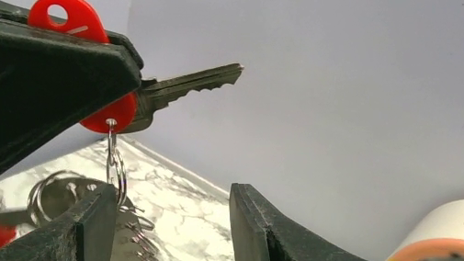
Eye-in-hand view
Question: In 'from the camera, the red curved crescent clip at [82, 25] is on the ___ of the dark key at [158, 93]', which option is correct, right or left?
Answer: Left

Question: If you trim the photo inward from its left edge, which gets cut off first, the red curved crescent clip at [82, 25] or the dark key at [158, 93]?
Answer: The red curved crescent clip

